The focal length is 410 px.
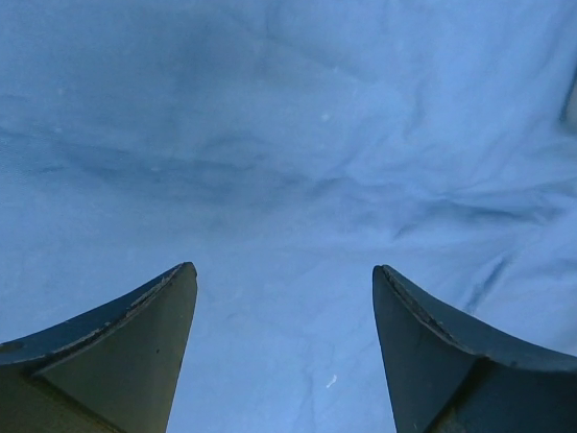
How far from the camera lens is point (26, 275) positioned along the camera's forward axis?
216 millimetres

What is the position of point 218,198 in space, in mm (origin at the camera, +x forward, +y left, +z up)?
(231, 40, 10)

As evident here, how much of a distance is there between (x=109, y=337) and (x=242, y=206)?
161 mm

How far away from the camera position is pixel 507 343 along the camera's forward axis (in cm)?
7.5

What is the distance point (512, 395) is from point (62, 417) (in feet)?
0.223

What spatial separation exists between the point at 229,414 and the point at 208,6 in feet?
1.048

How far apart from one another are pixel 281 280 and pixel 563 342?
519 mm

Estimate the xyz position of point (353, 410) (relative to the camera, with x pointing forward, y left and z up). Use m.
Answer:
(0.441, -0.071, -0.213)

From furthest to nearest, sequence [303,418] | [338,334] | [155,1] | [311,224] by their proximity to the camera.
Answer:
1. [303,418]
2. [338,334]
3. [311,224]
4. [155,1]

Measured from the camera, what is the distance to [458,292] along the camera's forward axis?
38.8 centimetres

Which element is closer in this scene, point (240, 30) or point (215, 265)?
point (240, 30)

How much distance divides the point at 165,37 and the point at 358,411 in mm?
420

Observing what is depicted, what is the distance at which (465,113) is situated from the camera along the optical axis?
26.4 centimetres

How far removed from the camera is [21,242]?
0.205 meters

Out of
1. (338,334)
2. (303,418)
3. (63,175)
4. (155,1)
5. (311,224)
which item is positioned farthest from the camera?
(303,418)

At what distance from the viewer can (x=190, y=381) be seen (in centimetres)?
31.0

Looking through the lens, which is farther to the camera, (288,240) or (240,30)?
(288,240)

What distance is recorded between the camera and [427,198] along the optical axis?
29.6 centimetres

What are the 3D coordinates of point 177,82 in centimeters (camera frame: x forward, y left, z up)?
(19.0, 5.1, 6.2)

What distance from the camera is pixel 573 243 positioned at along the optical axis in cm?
42.1

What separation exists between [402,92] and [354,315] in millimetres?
189

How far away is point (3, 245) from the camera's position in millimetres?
203

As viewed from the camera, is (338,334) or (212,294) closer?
(212,294)
